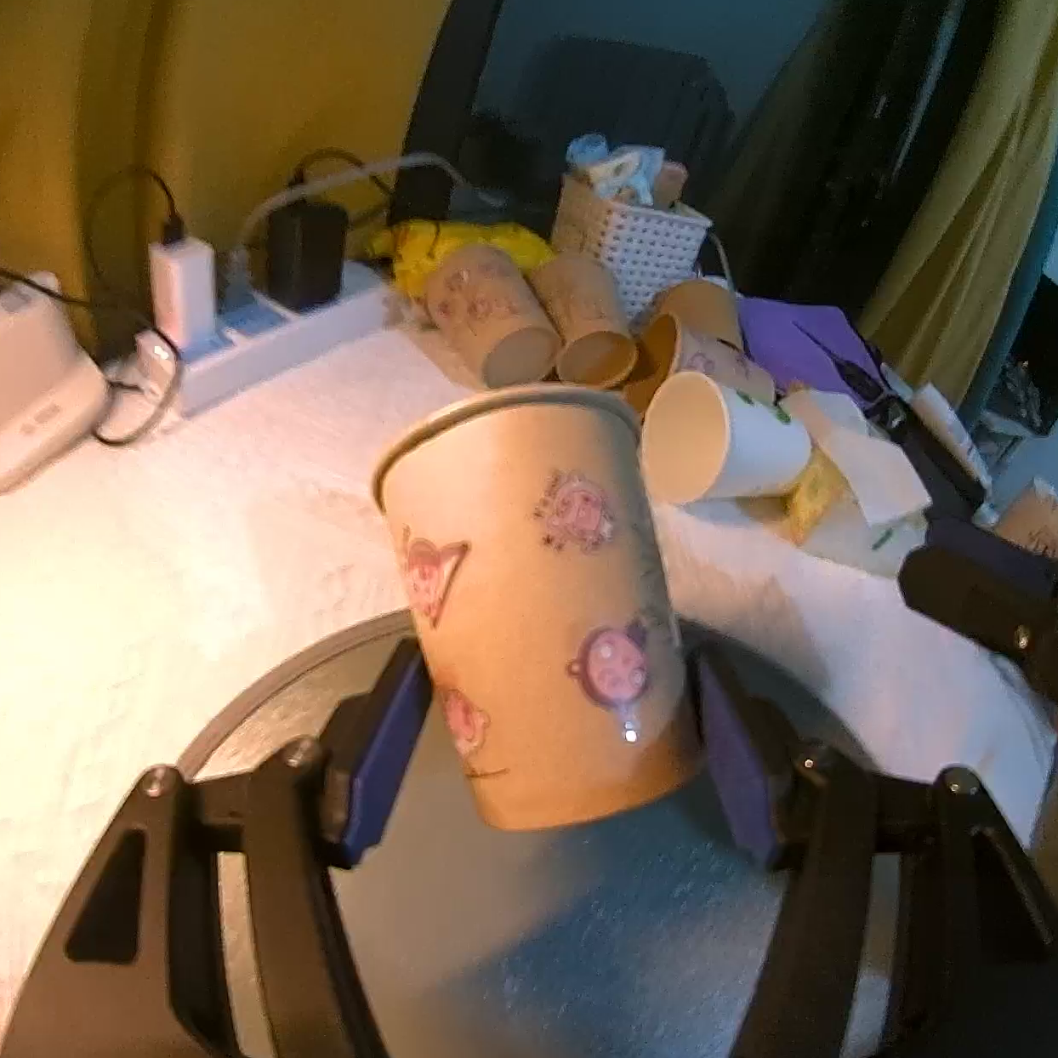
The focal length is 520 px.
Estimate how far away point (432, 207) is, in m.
0.334
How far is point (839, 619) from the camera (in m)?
0.264
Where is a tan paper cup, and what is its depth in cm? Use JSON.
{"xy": [533, 601], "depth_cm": 9.4}
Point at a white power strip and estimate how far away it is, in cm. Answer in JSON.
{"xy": [270, 346], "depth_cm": 26.2}
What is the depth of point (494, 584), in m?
0.096
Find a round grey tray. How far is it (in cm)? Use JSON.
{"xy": [610, 933], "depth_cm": 13.3}
